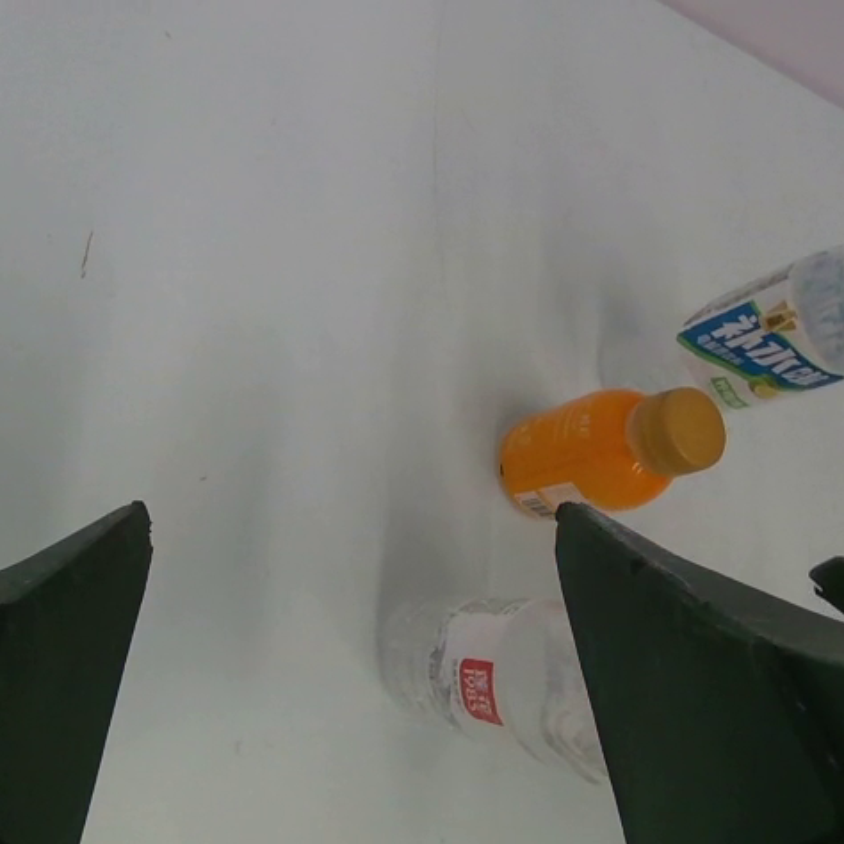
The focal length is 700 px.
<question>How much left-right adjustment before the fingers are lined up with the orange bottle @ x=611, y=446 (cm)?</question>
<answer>12.6 to the right</answer>
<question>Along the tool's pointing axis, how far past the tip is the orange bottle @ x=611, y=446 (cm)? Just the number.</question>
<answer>12.9</answer>
